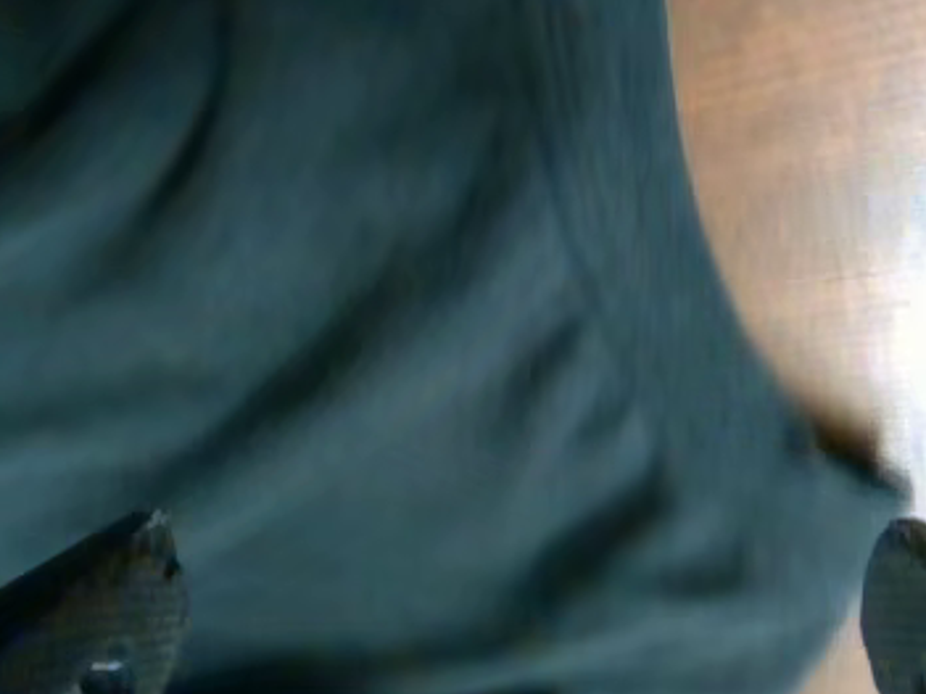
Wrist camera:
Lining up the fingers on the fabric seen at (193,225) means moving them 6.5 cm left and 0.5 cm up.
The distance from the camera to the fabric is 16.8 cm.
